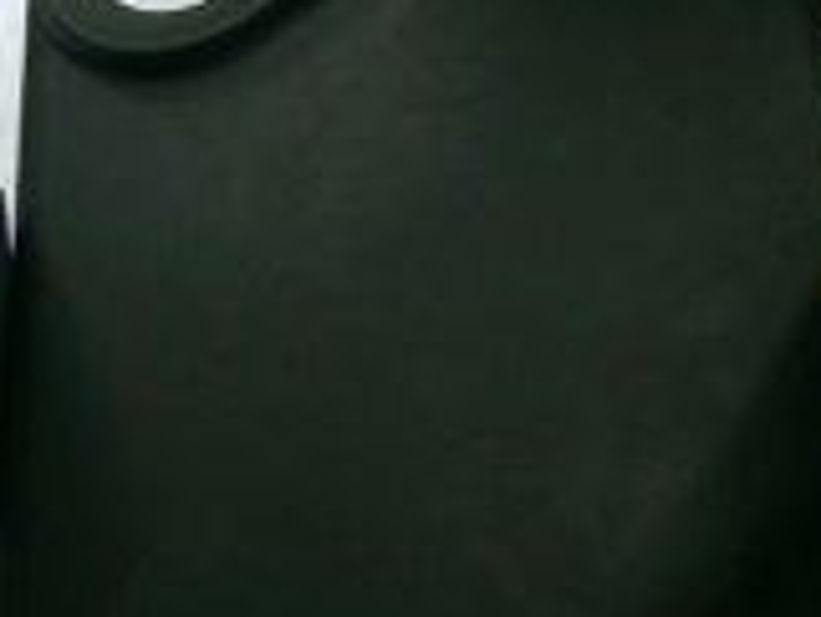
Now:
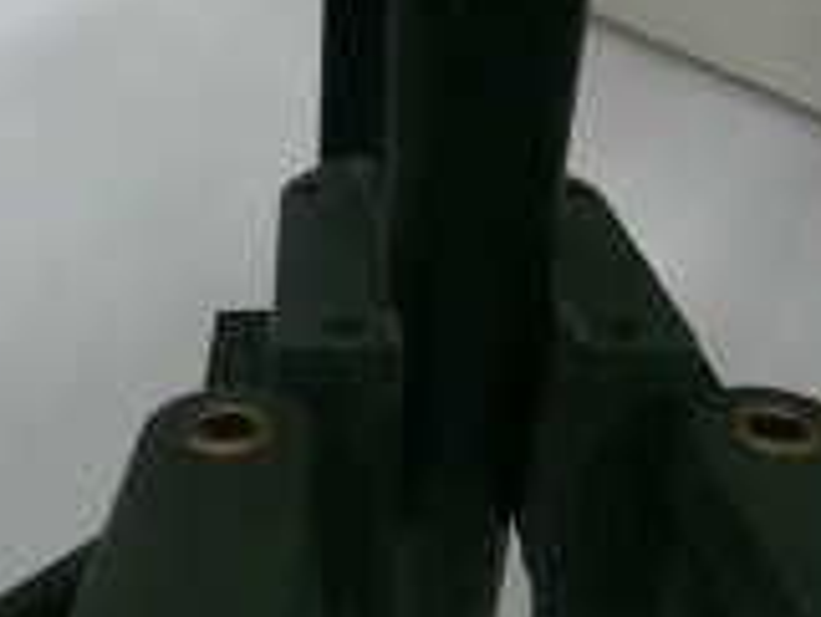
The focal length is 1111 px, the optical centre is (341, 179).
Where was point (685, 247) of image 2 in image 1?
hidden
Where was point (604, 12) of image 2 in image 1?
out of view
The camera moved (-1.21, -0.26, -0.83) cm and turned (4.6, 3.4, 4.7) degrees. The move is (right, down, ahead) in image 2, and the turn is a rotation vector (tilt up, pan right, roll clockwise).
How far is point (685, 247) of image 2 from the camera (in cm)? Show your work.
Match in image 1: hidden, so can't triangulate
Estimated depth ≈ 26.2 cm
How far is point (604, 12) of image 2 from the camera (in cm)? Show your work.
Match in image 1: out of view, so can't triangulate
Estimated depth ≈ 31.1 cm
